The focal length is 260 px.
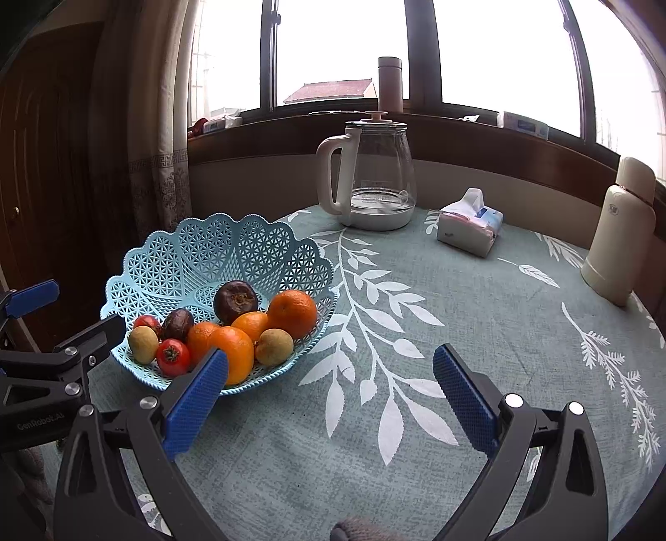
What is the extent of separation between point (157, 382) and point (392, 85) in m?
0.70

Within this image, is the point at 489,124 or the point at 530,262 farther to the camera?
the point at 489,124

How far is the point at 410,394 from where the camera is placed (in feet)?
0.56

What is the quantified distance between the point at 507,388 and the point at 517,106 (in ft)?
2.56

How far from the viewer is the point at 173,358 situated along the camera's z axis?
14.8 centimetres

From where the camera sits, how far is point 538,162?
0.41 meters

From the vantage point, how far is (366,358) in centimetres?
20.4

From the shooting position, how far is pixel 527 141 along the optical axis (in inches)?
15.95

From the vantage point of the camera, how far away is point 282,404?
16.7 centimetres

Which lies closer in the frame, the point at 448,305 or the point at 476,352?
the point at 476,352

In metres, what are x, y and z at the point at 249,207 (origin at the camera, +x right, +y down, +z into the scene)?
(-0.276, -0.226, 0.814)

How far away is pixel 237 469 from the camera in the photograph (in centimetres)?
11.8

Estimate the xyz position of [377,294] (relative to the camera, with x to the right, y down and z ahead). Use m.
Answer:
(0.051, 0.022, 0.277)

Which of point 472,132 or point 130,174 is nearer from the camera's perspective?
point 472,132

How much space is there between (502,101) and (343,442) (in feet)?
2.85

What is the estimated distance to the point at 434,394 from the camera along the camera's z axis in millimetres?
169

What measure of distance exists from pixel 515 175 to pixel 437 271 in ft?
1.35

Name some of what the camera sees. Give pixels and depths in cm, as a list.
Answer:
- light-blue lattice basket (249, 241): 29.0 cm
- counter (416, 353): 20.6 cm
